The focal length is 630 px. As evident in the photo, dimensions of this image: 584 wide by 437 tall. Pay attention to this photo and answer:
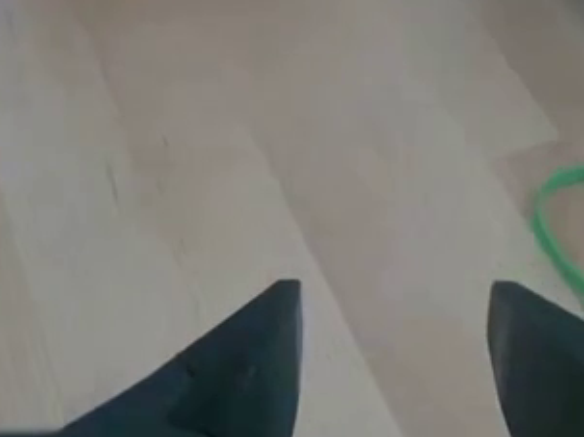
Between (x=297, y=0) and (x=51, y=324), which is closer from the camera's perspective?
(x=51, y=324)

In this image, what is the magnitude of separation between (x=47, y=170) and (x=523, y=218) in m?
0.187

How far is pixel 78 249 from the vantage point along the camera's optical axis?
0.219 metres

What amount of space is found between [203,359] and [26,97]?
0.663 ft

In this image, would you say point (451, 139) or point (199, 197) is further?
point (451, 139)

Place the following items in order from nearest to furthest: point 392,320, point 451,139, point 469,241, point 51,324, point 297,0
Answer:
point 51,324, point 392,320, point 469,241, point 451,139, point 297,0

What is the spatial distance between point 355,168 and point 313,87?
44mm

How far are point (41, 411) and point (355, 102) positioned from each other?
169mm

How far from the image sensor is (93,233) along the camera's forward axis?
22.2 centimetres

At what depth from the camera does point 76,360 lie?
0.656ft

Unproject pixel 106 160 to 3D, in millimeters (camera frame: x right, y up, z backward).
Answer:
(-67, 21, -238)

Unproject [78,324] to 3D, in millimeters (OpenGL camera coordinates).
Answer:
(-67, -34, -206)

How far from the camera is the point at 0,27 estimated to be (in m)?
0.260

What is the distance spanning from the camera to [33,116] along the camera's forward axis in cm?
24.2

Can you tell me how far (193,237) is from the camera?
0.228 meters

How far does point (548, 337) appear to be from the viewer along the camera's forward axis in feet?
0.264

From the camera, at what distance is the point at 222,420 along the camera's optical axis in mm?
62

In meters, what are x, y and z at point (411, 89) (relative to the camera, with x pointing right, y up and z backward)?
(0.055, 0.059, -0.284)

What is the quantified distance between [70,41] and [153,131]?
0.181 feet

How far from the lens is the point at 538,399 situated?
0.275 ft

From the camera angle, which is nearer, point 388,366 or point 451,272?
point 388,366

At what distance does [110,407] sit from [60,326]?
5.87 inches

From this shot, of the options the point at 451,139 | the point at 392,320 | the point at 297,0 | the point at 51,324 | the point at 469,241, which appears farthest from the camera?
the point at 297,0
